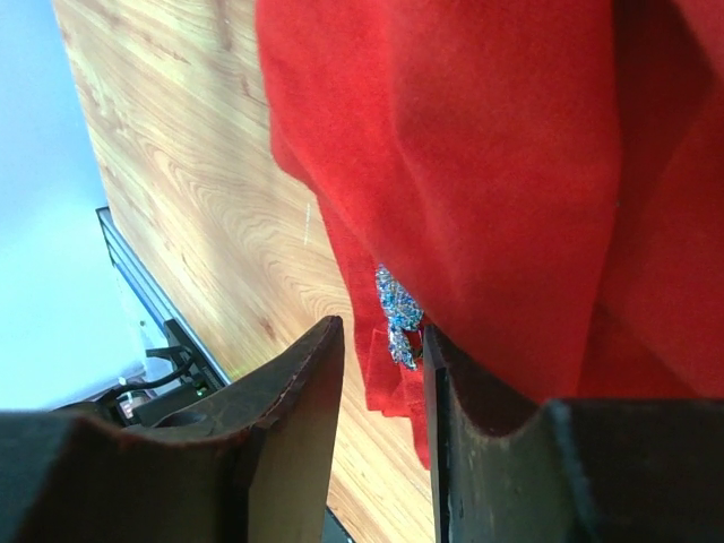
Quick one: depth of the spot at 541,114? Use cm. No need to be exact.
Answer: Somewhere near 7 cm.
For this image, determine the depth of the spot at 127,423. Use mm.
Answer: Around 410 mm.
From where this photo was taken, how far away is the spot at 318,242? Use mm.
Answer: 214 mm or so.
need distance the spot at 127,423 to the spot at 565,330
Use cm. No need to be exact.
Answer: It comes to 41 cm.
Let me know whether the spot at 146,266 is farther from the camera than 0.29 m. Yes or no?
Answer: Yes
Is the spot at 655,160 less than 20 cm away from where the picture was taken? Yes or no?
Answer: Yes
